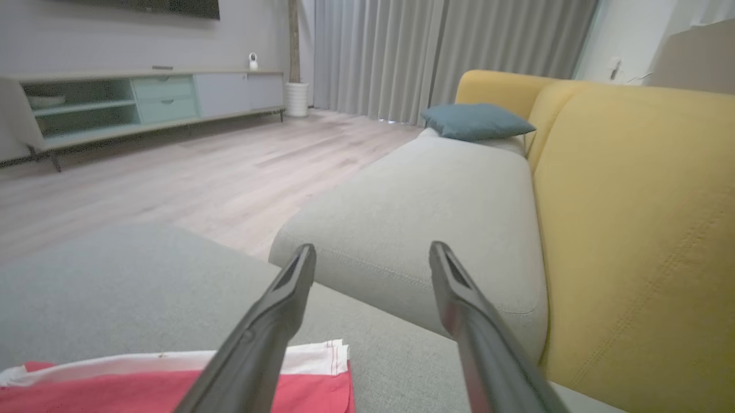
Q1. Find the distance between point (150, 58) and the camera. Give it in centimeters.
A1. 205.7cm.

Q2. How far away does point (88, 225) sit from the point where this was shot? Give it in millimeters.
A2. 1116mm.

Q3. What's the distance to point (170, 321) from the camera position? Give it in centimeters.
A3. 32.6cm.

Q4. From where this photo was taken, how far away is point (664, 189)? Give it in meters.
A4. 0.314m.

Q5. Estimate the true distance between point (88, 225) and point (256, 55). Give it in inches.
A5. 99.6in.

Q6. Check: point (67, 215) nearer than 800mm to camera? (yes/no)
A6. No.

